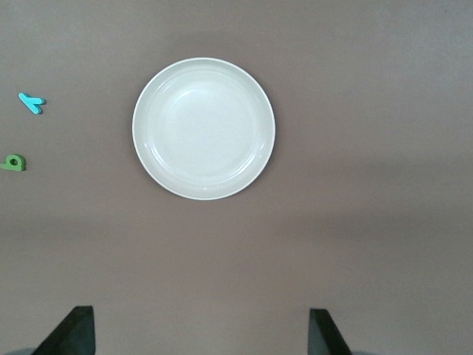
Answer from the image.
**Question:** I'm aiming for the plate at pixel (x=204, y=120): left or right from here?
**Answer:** Hmm, left.

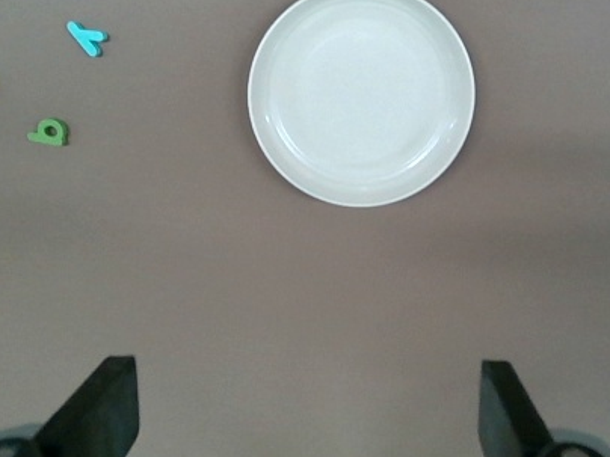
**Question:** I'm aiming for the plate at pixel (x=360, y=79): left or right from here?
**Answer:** Hmm, right.

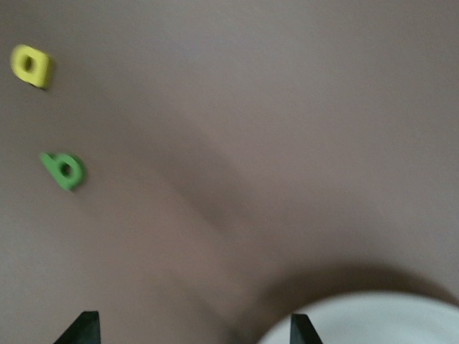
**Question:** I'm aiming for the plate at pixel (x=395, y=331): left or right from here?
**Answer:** Hmm, right.

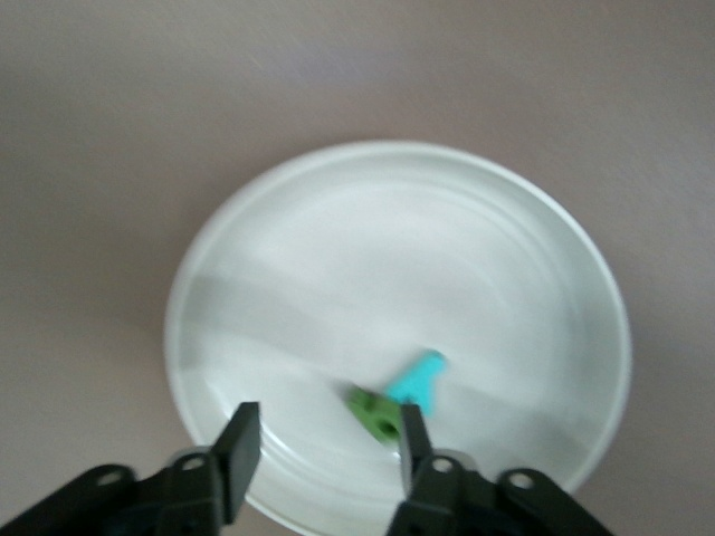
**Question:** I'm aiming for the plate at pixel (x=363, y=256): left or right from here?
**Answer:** Hmm, right.

